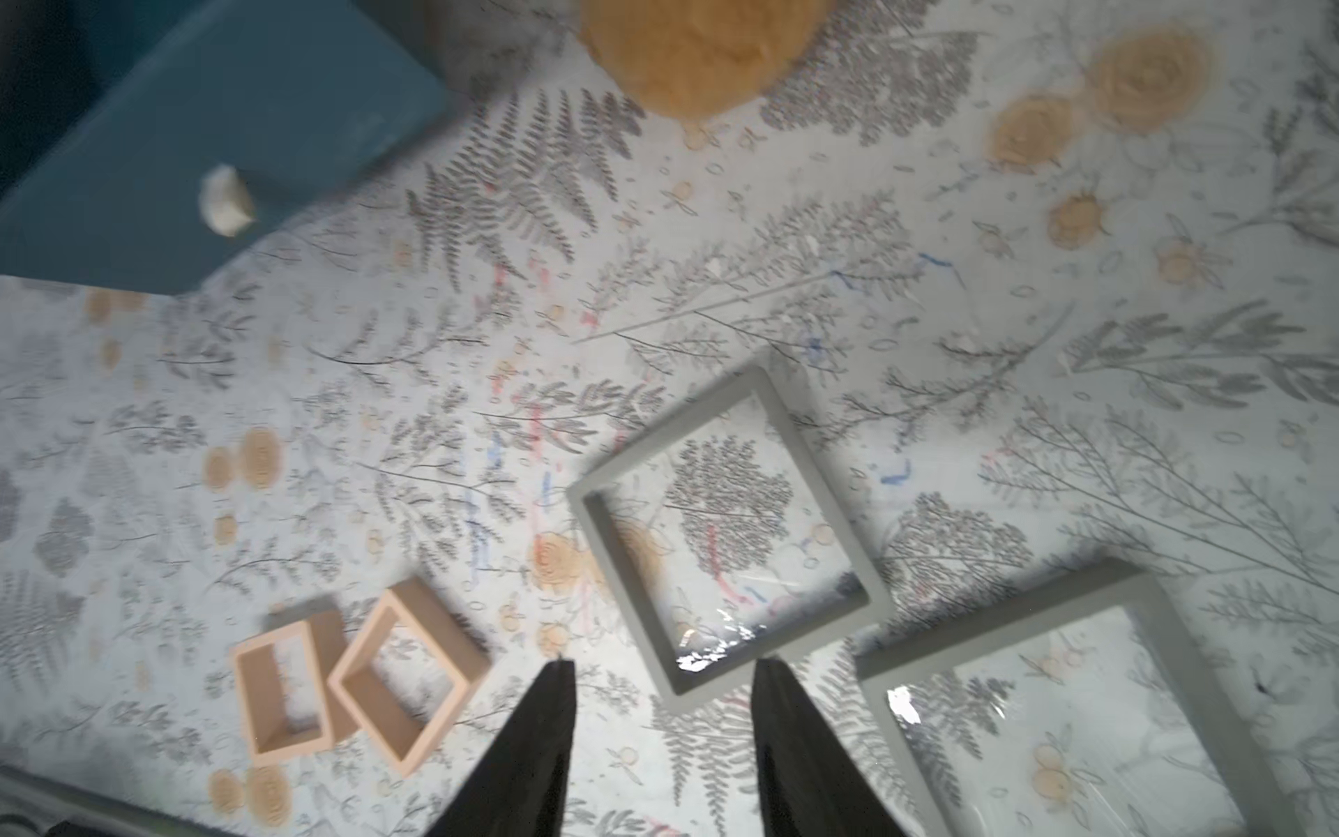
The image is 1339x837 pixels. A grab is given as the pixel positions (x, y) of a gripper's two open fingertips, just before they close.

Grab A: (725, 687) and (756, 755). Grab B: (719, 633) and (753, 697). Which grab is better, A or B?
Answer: B

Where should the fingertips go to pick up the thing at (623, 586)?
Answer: [[609, 601], [658, 573]]

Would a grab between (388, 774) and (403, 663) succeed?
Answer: Yes

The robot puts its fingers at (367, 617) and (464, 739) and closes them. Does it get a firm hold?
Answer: Yes

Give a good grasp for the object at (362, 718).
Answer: [[392, 579], [482, 711]]

